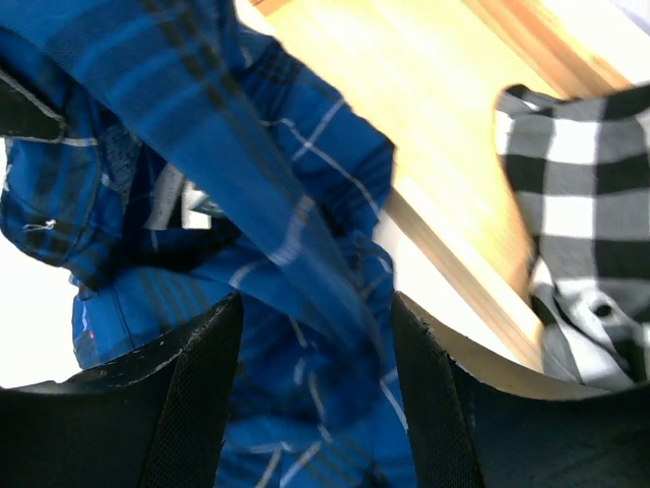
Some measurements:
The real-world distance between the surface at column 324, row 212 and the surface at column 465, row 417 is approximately 25.6 centimeters.
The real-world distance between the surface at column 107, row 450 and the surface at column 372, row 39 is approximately 43.7 centimeters.
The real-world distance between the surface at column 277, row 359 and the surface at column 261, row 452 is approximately 6.9 centimeters.
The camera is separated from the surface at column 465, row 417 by 7.3 centimeters.
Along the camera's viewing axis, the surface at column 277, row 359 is 21.4 centimeters out.
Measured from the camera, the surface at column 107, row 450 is 5.7 centimeters away.
